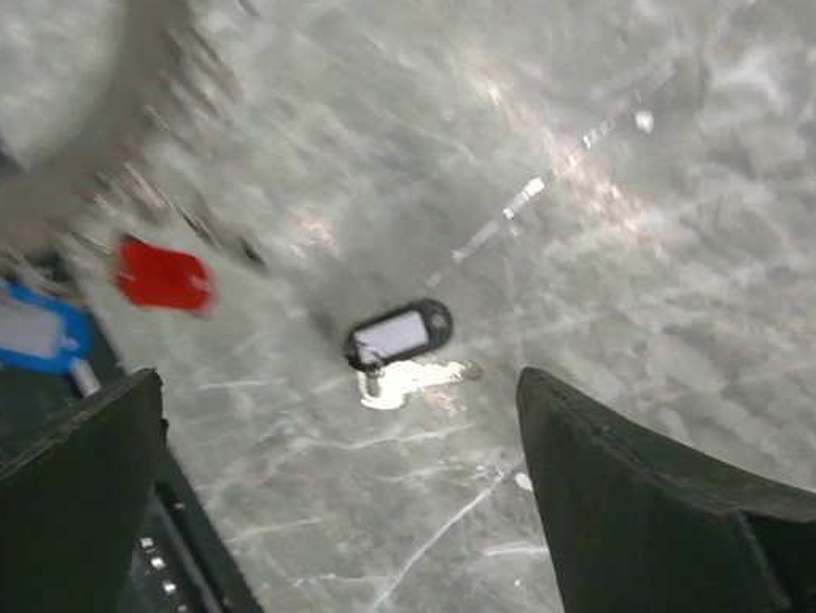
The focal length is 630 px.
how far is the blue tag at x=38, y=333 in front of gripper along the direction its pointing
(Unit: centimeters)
13.1cm.
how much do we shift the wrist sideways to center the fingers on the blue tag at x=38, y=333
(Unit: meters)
Left by 0.178m.
